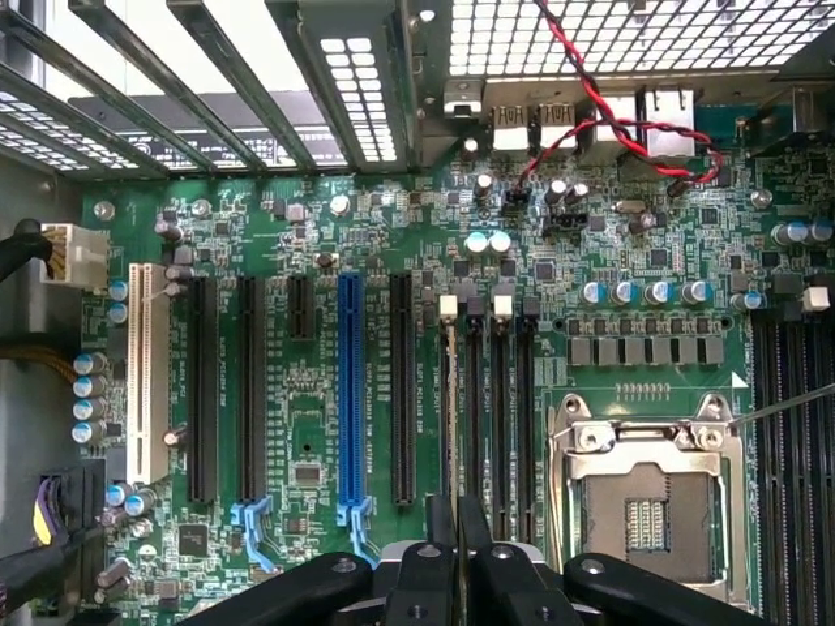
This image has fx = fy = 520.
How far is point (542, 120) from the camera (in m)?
0.196
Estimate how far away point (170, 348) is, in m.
0.214
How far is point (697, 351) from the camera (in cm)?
20.3
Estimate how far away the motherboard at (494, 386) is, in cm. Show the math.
Physical size ≈ 28.8 cm
Endpoints: (83, 396), (799, 379)
Size in the image = √((799 - 83)² + (396 - 379)²) = 716 px
Depth = focal length × physical size / size in the image = 520 × 28.8 / 716 = 20.9 cm
